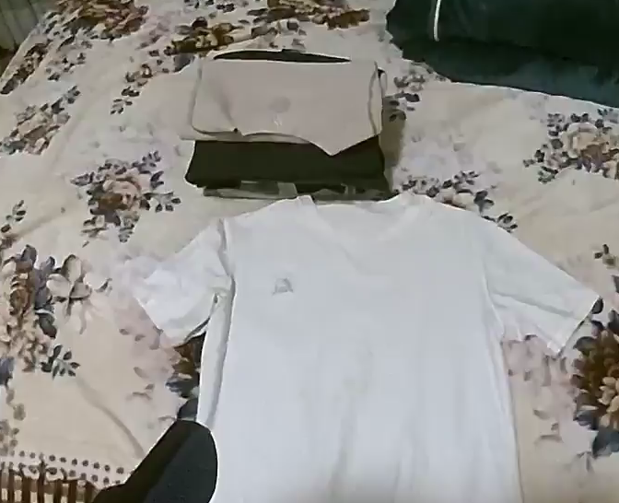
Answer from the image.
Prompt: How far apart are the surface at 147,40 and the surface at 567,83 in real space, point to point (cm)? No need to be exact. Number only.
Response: 97

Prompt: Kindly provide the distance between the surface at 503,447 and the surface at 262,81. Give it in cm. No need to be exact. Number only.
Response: 66

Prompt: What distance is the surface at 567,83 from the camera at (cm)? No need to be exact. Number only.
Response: 102

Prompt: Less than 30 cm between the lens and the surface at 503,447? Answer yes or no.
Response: no

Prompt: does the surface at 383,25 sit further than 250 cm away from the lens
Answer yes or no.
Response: no

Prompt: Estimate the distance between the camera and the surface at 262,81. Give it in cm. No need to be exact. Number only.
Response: 89

